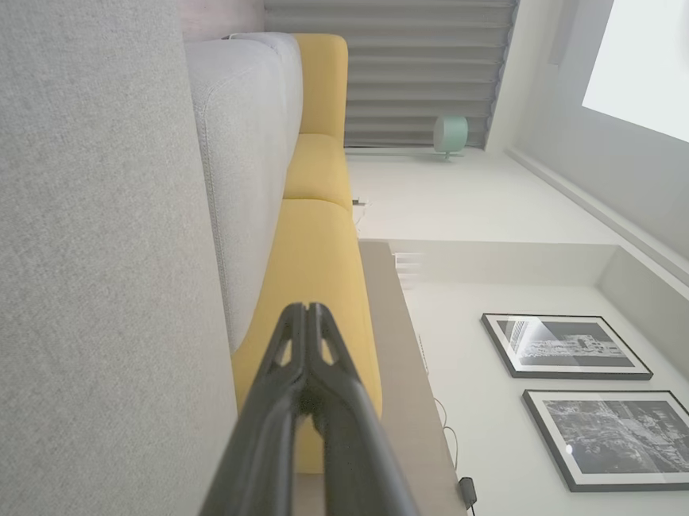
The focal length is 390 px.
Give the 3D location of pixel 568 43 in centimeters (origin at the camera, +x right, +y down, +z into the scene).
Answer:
(170.0, -163.8, 317.9)

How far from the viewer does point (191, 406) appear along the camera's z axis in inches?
14.13

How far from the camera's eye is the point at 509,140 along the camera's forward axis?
3883mm

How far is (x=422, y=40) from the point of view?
3.420 m

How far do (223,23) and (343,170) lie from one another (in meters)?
0.952

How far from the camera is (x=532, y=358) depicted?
5.864 ft

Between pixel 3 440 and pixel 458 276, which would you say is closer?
pixel 3 440

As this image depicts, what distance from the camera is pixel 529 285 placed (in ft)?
7.815

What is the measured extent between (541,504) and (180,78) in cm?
151.0

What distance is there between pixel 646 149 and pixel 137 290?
2.980 meters

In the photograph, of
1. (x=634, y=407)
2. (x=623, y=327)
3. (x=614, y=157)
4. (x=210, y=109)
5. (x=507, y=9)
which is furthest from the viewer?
(x=507, y=9)

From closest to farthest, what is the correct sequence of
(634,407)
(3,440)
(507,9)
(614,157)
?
(3,440), (634,407), (614,157), (507,9)

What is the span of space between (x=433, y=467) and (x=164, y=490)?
3.022ft

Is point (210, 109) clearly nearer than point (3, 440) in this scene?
No

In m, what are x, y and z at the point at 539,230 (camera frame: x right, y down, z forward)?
(1.125, -0.155, 2.391)

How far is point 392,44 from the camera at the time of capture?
3.414 meters

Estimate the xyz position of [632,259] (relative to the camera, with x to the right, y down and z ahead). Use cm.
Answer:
(151.4, 1.0, 218.0)

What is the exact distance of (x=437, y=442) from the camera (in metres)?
1.111

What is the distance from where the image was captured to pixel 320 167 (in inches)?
84.01

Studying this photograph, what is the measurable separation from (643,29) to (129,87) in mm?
3227

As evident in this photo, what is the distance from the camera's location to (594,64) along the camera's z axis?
2.890 metres

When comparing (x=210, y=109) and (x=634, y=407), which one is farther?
(x=634, y=407)

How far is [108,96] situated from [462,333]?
192.6cm
